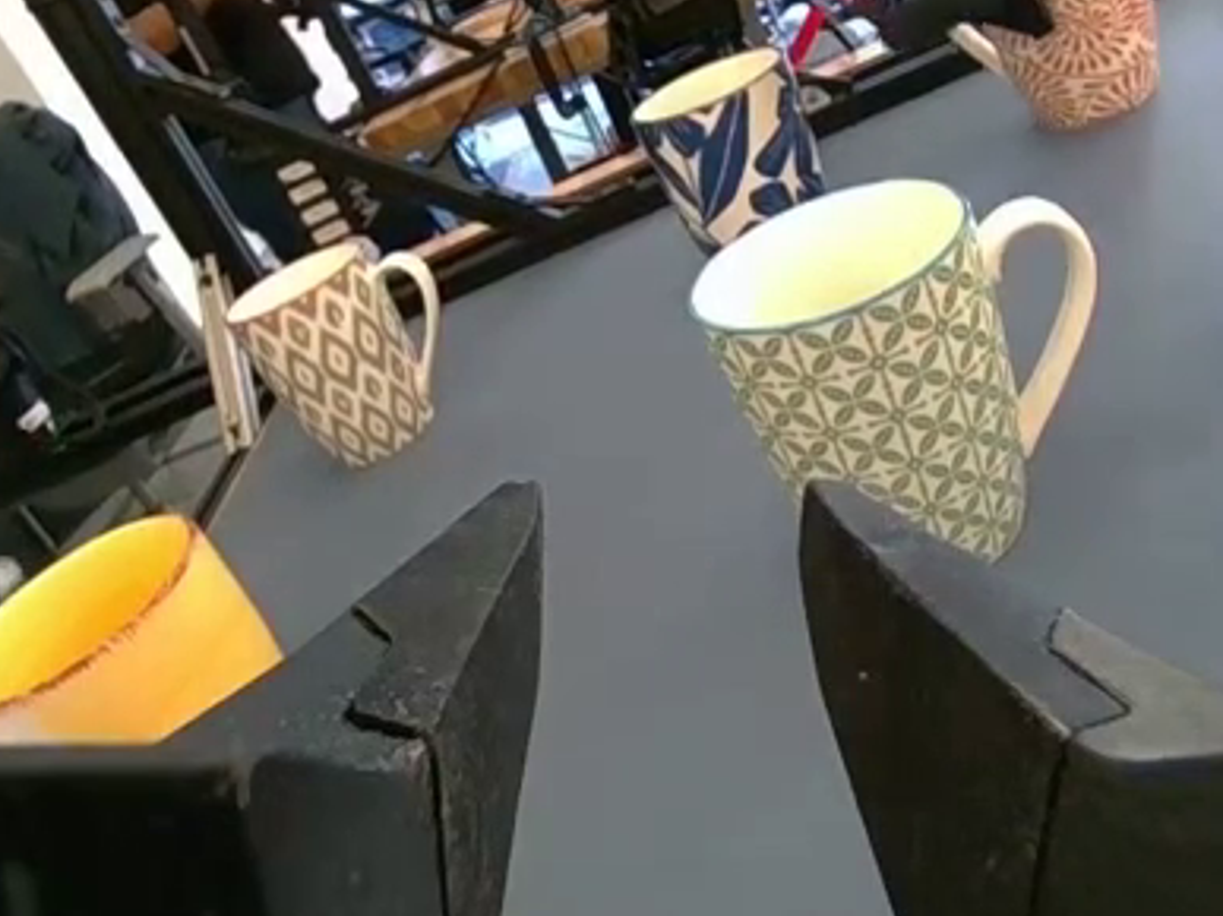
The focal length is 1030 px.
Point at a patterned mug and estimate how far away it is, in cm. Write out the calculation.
Location: (725, 134)
Edges: (664, 180), (800, 112)
Span in pixels = √((800 - 664)² + (180 - 112)²) = 152 px
True span ≈ 7.7 cm
Distance = focal length × true span / span in pixels = 1030 × 7.7 / 152 = 52.2 cm
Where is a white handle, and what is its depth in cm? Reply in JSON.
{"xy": [1028, 213], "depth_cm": 29.1}
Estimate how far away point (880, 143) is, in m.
0.65
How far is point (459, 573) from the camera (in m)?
0.08
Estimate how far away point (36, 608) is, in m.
0.34
